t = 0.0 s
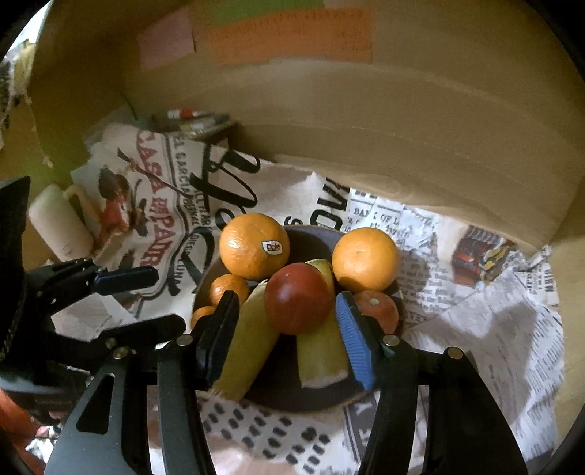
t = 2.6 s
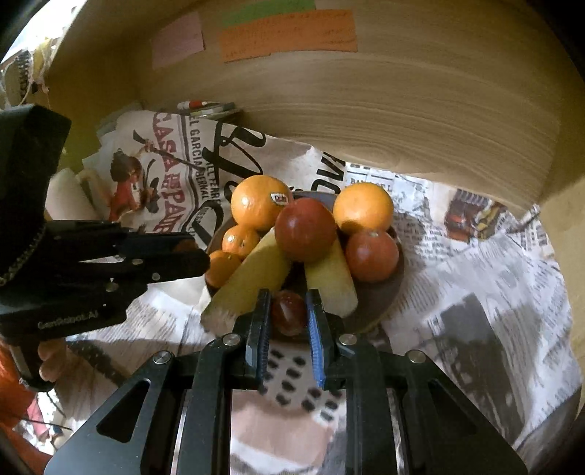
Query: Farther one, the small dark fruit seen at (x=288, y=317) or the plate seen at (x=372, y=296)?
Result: the plate
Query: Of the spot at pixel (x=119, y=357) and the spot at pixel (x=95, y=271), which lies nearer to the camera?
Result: the spot at pixel (x=95, y=271)
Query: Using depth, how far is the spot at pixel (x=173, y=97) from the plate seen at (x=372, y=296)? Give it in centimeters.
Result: about 46.8 cm
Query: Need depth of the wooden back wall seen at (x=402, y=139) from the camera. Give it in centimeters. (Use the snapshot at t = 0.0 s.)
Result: about 20.9 cm
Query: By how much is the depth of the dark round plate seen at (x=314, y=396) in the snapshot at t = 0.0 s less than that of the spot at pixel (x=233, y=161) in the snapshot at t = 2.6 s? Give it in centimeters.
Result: 14.0 cm
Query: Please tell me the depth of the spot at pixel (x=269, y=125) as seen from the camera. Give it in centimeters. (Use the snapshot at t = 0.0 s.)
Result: about 27.3 cm
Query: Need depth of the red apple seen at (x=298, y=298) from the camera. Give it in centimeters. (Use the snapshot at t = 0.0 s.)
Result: about 13.7 cm
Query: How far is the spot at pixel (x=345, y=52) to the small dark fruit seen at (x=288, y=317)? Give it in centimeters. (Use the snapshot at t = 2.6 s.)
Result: about 29.6 cm
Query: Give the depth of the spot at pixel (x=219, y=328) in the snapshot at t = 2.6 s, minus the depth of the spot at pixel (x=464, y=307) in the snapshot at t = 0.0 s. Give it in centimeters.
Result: -4.9 cm
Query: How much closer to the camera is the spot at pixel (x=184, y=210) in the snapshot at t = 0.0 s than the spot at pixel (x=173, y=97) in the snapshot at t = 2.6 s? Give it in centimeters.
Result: 6.7 cm
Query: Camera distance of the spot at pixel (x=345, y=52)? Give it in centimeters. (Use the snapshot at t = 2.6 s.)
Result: about 19.8 cm
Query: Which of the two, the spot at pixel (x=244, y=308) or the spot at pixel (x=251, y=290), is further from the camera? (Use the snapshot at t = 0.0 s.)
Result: the spot at pixel (x=251, y=290)
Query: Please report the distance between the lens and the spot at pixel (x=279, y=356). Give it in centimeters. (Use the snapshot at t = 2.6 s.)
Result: about 15.8 cm
